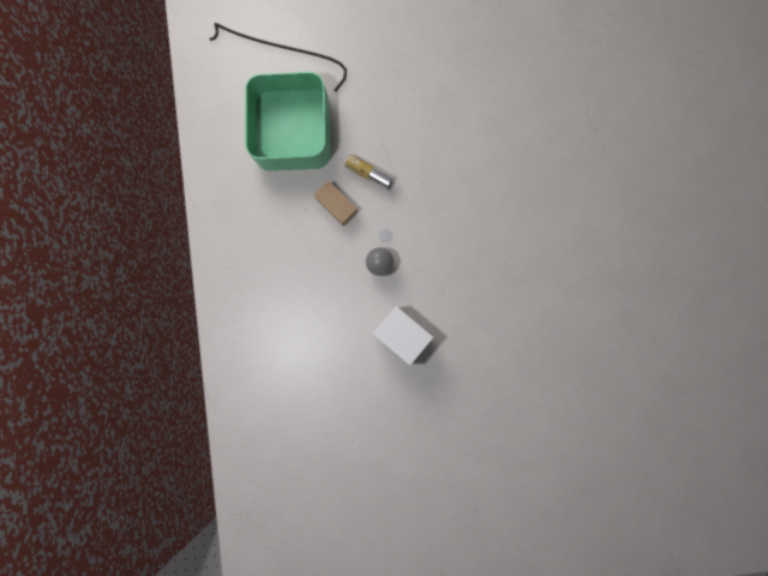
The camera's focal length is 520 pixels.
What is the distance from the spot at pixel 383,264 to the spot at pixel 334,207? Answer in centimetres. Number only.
11.1
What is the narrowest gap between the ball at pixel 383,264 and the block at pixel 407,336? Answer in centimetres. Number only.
4.8
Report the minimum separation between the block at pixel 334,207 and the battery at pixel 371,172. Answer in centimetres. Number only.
3.2
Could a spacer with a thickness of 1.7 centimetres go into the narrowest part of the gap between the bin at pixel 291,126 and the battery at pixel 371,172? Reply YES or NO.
YES.
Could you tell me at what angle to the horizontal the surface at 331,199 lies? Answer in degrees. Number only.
1
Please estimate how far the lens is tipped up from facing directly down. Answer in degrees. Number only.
6
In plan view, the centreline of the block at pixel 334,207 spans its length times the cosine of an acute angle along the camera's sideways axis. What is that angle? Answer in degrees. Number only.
45
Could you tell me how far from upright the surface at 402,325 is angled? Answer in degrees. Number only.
90
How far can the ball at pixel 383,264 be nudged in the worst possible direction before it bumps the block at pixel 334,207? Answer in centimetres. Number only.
5.6
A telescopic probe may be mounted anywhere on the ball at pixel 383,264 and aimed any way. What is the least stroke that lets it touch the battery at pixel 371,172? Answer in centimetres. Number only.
8.5
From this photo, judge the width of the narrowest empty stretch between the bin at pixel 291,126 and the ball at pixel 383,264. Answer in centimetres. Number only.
14.5
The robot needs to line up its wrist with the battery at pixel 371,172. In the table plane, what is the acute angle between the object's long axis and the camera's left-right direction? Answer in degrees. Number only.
30
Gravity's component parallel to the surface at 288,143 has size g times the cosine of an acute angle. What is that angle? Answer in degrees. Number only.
90
